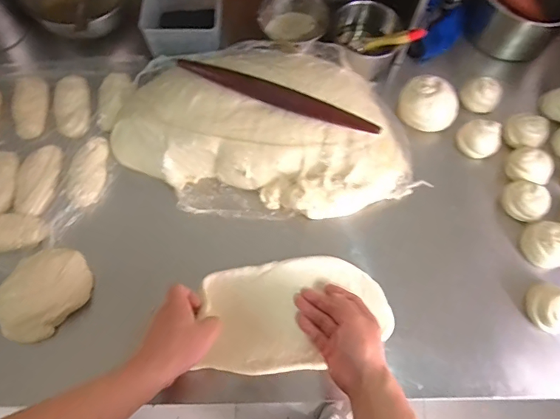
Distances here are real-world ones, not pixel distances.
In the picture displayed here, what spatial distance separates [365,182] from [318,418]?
0.923 metres

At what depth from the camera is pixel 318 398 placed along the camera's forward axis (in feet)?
4.462

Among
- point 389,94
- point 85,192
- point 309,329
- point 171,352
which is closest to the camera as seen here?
point 171,352

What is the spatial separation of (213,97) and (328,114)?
0.608 feet

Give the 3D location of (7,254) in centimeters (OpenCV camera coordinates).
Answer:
(-40.8, 6.7, 63.8)

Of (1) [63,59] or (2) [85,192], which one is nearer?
(2) [85,192]

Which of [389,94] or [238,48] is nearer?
[238,48]

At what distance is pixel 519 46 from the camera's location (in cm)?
82.0

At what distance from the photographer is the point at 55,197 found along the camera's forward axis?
67.7 centimetres

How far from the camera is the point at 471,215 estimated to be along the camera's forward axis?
2.608 feet

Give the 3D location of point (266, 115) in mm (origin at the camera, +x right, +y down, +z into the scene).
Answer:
(-22, -150, 678)

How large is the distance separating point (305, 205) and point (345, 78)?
229mm

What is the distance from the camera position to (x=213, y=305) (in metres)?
0.607

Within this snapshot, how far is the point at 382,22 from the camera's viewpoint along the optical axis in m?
0.759

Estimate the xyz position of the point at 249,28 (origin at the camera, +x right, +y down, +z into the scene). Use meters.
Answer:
(-0.066, -0.392, 0.922)

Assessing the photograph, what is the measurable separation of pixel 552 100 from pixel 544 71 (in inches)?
8.28

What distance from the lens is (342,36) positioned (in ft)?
2.621

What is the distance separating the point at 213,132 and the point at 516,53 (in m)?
0.618

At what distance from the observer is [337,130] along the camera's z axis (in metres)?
0.672

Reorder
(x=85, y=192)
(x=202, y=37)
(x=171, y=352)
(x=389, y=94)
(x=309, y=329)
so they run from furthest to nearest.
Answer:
(x=389, y=94)
(x=202, y=37)
(x=85, y=192)
(x=309, y=329)
(x=171, y=352)

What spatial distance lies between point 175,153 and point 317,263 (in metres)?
0.281

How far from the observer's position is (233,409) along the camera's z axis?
1323 mm

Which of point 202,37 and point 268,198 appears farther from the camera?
point 202,37
